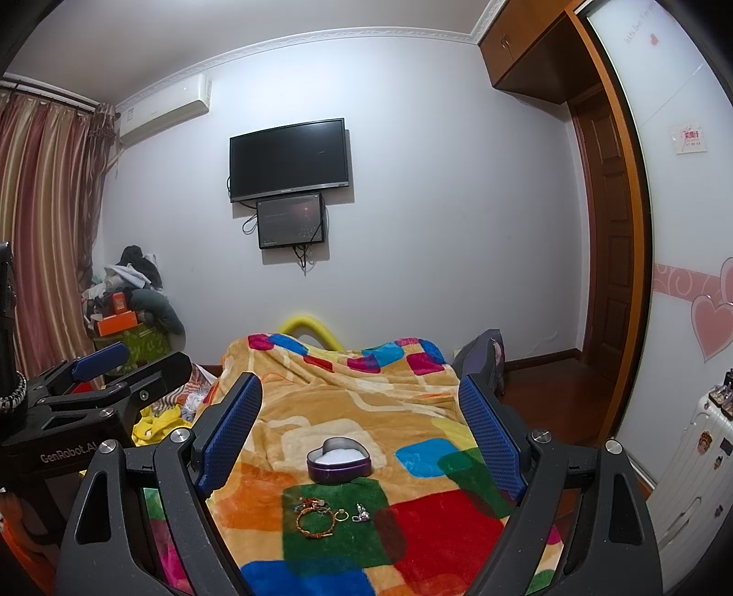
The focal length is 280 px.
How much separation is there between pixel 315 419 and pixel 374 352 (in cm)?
50.3

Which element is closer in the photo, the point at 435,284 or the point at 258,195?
the point at 258,195

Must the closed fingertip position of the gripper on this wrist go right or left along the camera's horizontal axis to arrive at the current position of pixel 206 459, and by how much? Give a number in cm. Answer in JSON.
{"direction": "left", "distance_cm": 5.1}

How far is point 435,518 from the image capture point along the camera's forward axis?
10.97 inches

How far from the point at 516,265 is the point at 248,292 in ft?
5.760

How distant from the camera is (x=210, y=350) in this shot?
1.780 m

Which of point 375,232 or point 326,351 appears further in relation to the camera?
point 375,232

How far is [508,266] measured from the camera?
1662mm

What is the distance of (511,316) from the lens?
5.683ft

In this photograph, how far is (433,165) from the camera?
1541 mm

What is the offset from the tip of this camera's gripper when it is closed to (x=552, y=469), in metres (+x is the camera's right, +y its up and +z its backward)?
(0.061, -0.016, 0.067)

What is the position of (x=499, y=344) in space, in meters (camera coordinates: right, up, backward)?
(0.827, -0.239, -1.495)

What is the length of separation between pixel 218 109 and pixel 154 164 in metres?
0.635

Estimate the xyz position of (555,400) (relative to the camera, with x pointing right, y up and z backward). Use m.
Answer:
(1.235, -0.601, -1.373)

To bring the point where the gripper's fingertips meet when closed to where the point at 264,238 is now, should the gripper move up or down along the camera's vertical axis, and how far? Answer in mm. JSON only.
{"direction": "up", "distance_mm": 417}

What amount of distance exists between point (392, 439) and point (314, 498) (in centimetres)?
19.4

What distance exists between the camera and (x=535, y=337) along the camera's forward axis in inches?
69.56

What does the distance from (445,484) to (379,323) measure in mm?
1403

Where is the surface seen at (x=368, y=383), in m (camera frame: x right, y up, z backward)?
(0.036, -0.251, -0.873)

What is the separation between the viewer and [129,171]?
1.513 meters

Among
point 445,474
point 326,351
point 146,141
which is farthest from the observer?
point 146,141

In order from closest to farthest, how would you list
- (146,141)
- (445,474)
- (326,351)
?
(445,474) → (326,351) → (146,141)

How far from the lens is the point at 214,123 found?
147.4 centimetres

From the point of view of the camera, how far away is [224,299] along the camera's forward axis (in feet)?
5.615

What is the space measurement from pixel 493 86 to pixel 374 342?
79.42 inches

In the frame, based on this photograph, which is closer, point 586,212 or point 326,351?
point 326,351

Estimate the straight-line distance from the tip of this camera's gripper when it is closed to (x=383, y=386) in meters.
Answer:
0.755
